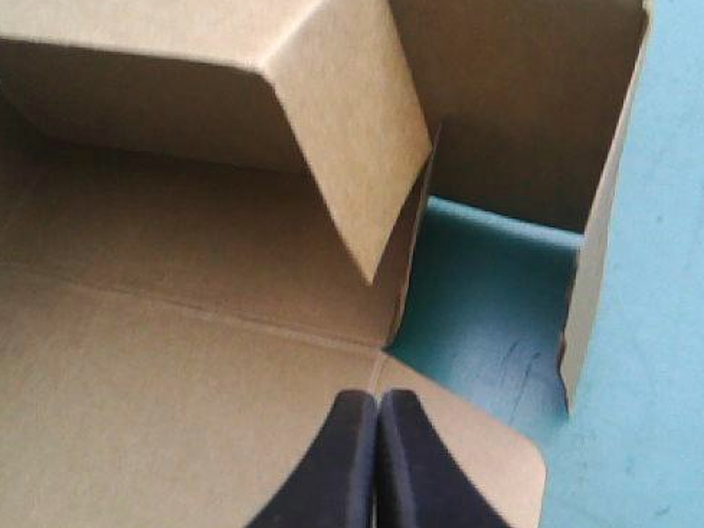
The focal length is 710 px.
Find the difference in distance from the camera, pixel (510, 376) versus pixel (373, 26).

Pixel (510, 376) is farther by 8.9 cm.

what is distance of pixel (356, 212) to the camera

Depth: 31.4 cm.

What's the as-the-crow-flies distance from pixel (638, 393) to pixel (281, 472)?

18.8 cm

